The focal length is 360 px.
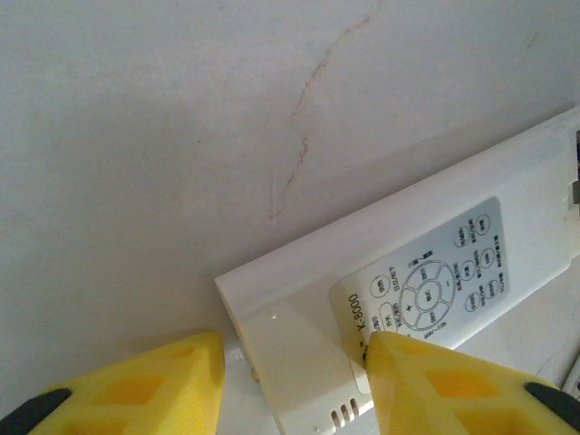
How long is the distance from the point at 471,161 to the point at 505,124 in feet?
0.093

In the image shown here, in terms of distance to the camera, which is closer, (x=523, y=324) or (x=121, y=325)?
(x=121, y=325)

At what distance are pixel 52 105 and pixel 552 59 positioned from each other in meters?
0.156

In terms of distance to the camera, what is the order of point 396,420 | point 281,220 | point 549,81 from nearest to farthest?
1. point 396,420
2. point 281,220
3. point 549,81

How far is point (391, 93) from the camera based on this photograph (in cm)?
10.2

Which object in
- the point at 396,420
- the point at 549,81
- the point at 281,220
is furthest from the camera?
the point at 549,81

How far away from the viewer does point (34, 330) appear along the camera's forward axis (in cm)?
7.6

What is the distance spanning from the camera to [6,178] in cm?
6.9

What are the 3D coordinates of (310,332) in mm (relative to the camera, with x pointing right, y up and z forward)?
(5, -27, 85)

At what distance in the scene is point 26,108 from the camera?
0.068 m

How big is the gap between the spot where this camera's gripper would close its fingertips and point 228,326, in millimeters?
19

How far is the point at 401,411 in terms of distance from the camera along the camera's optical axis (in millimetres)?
68

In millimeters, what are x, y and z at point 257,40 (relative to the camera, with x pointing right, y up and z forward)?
(-8, 42, 84)

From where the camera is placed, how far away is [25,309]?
7.4 cm

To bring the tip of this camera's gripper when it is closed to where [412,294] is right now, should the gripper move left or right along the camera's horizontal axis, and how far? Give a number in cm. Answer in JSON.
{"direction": "right", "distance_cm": 3.1}

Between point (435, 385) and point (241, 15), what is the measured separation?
0.090 meters

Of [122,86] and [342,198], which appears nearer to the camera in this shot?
[122,86]

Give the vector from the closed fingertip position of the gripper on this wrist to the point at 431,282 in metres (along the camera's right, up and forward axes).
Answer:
(0.037, 0.017, 0.004)

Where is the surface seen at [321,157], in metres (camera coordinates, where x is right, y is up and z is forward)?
(0.008, 0.016, 0.096)

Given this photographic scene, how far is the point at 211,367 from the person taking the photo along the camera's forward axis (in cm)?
8.2

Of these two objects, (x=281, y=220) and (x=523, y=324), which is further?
(x=523, y=324)

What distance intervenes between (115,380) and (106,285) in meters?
0.021

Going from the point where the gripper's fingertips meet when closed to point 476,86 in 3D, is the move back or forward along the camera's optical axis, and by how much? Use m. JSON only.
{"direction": "forward", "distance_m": 0.021}

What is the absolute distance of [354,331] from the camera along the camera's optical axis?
0.295 feet

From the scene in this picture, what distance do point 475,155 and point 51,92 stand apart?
0.116 meters

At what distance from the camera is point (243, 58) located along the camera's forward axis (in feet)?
0.273
